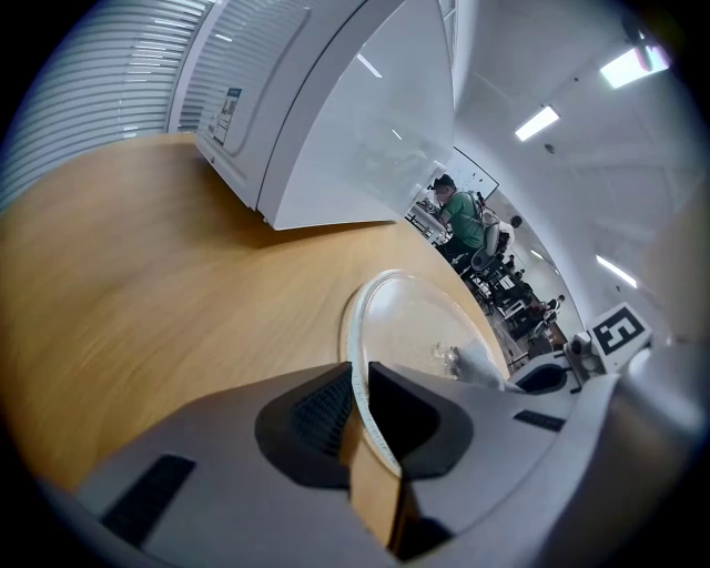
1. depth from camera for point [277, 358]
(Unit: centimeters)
Depth: 9.7 cm.
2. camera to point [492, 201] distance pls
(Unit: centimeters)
It's roughly 286.6 cm from the lens.
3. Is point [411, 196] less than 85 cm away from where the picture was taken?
yep
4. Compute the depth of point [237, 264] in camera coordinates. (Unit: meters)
It's roughly 0.123 m from the lens.
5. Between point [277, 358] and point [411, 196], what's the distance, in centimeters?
Roughly 43.0 cm in a straight line.
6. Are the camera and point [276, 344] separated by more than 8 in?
nope
